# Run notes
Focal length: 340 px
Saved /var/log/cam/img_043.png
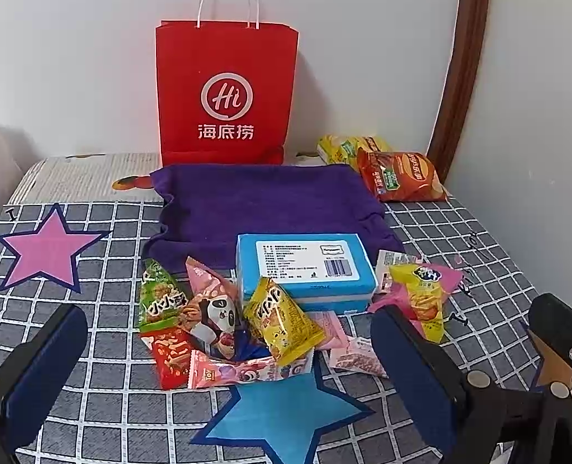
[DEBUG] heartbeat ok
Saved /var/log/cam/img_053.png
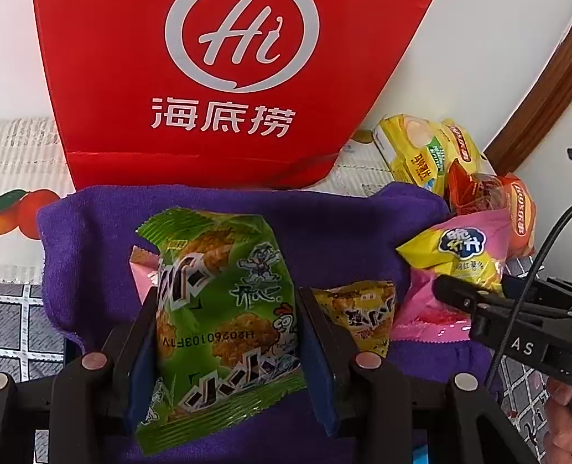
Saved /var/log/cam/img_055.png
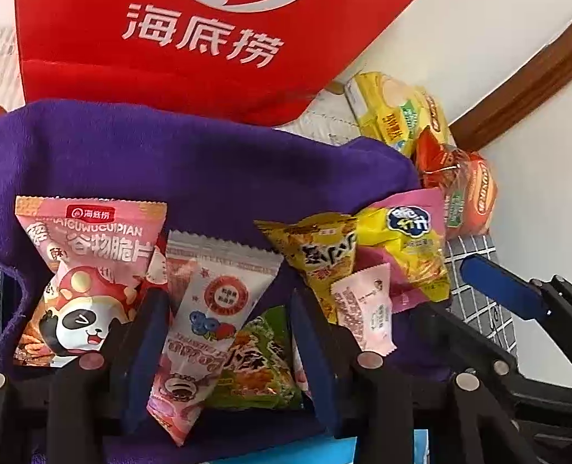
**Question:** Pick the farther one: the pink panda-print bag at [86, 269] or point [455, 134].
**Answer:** point [455, 134]

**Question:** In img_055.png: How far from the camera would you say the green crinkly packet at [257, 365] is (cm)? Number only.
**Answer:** 16.7

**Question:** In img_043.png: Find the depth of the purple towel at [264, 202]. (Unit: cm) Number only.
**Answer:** 56.1

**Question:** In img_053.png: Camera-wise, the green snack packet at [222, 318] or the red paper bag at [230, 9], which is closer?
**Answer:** green snack packet

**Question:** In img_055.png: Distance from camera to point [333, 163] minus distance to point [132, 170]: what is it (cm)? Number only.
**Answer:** 8.3

